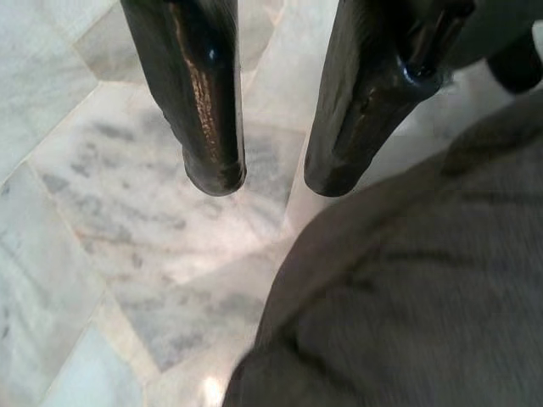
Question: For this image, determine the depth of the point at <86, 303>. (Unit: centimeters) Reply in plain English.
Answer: The point at <86, 303> sits about 67.0cm away.

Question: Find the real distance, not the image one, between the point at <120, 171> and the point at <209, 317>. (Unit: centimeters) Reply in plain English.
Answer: That's roughly 32.9cm.

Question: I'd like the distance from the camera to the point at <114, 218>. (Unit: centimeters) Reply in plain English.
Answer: That's 65.0cm.

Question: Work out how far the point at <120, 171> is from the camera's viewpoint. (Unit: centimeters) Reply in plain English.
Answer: The point at <120, 171> sits about 64.3cm away.

